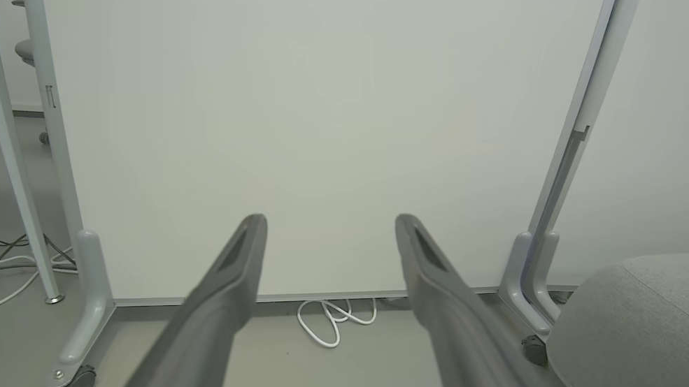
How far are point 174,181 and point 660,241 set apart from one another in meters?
1.233

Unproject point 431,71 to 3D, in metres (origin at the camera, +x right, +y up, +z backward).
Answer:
(0.162, 0.226, -0.636)

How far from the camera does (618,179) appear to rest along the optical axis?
0.805 meters

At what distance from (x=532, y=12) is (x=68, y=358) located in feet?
3.405

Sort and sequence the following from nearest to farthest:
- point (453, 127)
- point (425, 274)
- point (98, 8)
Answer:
1. point (425, 274)
2. point (98, 8)
3. point (453, 127)

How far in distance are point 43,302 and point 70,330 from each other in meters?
0.143

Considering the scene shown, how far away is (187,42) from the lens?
552 millimetres

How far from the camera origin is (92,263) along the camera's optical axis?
65.4 cm

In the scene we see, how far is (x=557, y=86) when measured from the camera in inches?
27.12

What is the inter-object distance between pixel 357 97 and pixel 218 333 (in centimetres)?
60.0

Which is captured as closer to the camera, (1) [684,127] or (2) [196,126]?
(2) [196,126]

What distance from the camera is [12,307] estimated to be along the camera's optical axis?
752 millimetres

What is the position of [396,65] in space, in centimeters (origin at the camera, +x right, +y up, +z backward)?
(9.6, 23.2, -62.1)

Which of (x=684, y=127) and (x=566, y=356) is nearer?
(x=566, y=356)

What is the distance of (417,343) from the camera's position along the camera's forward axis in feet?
2.554

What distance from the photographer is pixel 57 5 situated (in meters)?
0.500

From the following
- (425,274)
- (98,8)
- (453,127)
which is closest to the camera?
(425,274)

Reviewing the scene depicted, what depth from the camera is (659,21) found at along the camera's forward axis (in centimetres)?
66.4

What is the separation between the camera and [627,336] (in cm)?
47.0

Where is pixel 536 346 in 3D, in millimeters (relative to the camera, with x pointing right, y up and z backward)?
(434, -346, -756)

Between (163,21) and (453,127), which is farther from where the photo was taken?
(453,127)

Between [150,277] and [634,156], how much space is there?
112.0 centimetres

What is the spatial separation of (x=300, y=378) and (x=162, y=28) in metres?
0.674
